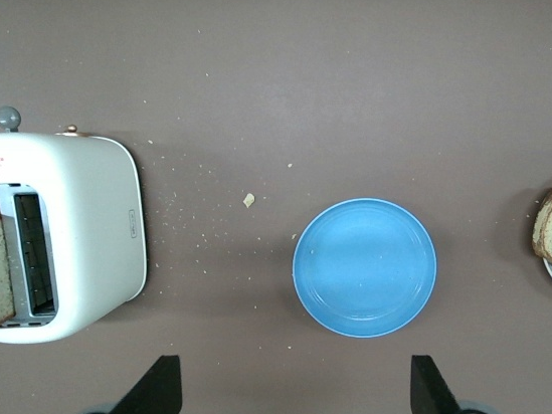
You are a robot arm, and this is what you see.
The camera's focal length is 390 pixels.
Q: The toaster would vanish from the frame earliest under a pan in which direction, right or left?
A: Right.
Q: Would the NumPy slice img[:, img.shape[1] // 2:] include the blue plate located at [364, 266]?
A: Yes.
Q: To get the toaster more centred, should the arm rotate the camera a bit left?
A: Yes.
